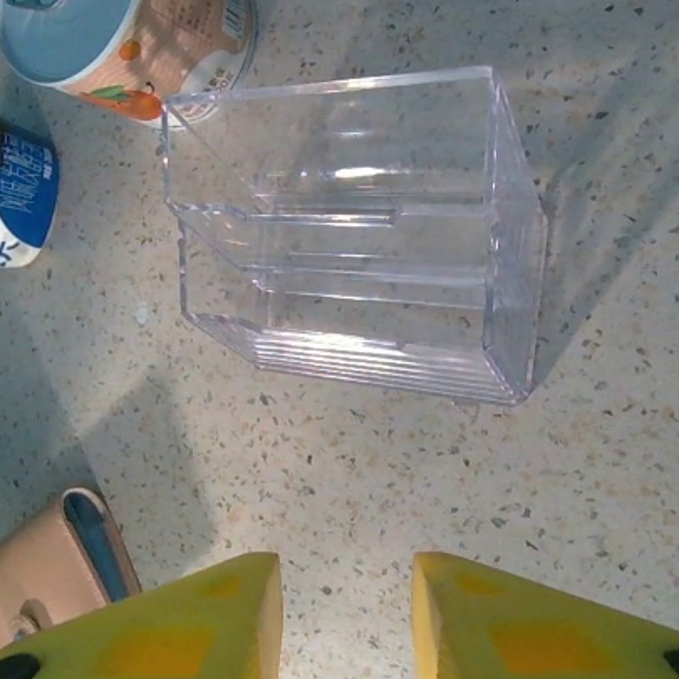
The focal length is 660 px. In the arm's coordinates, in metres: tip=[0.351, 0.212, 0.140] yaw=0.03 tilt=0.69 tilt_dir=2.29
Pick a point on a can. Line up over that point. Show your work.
Can: pixel (123, 20)
Where the gripper would land: (534, 472)
Gap right in the image ≈ -0.110 m
Gap up in the image ≈ 0.144 m
Image right, in the arm's axes = (cos(yaw), sin(yaw)) = (cos(0.03), sin(0.03)) = (1.000, 0.030)
Image up, in the arm's axes = (-sin(yaw), cos(yaw)) = (-0.030, 1.000)
Move = gap right · image right + gap up · image up = -0.110 · (1.000, 0.030) + 0.144 · (-0.030, 1.000) = (-0.114, 0.141) m
Target = tip + move = (0.351, 0.212) + (-0.114, 0.141) = (0.237, 0.353) m
Distance to move = √((-0.114)² + 0.141²) = 0.181 m
Lined up to begin with (within 0.02 m)? 0.181 ≥ 0.02, so no
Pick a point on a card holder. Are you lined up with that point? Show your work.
Card holder: pixel (62, 565)
Where the gripper would land: (534, 472)
Gap right in the image ≈ -0.195 m
Gap up in the image ≈ -0.048 m
Image right, in the arm's axes = (cos(yaw), sin(yaw)) = (cos(0.03), sin(0.03)) = (1.000, 0.030)
Image up, in the arm's axes = (-sin(yaw), cos(yaw)) = (-0.030, 1.000)
Move = gap right · image right + gap up · image up = -0.195 · (1.000, 0.030) + (-0.048) · (-0.030, 1.000) = (-0.194, -0.054) m
Target = tip + move = (0.351, 0.212) + (-0.194, -0.054) = (0.157, 0.158) m
Distance to move = √((-0.194)² + (-0.054)²) = 0.201 m
Lined up (within 0.02 m)? 0.201 ≥ 0.02, so no
